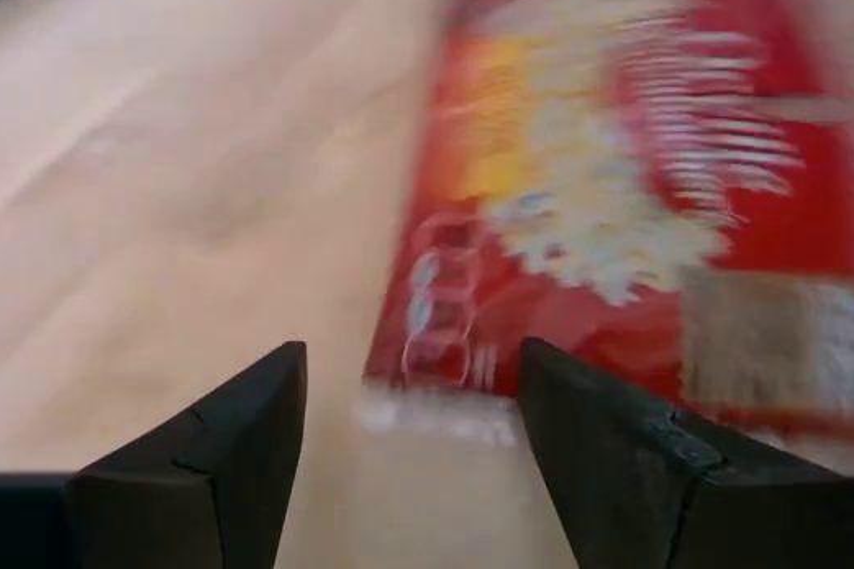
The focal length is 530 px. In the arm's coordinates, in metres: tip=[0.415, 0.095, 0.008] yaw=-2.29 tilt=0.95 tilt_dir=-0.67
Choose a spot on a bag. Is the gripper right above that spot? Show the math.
Bag: at (623, 225)
Spot straight below the gripper: (414, 377)
Gap right in the picture ≈ 0.048 m
Gap up in the picture ≈ 0.030 m
Picture right, in the arm's axes = (cos(yaw), sin(yaw)) = (cos(-2.29), sin(-2.29)) = (-0.659, -0.752)
Picture up, in the arm's axes = (-sin(yaw), cos(yaw)) = (0.752, -0.659)
Move = gap right × picture right + gap up × picture up = 0.048 × (-0.659, -0.752) + 0.030 × (0.752, -0.659) = (-0.009, -0.056) m
Target = tip + move = (0.415, 0.095) + (-0.009, -0.056) = (0.406, 0.039) m
Distance to move = √((-0.009)² + (-0.056)²) = 0.057 m
Lined up (within 0.02 m)? 0.057 ≥ 0.02, so no
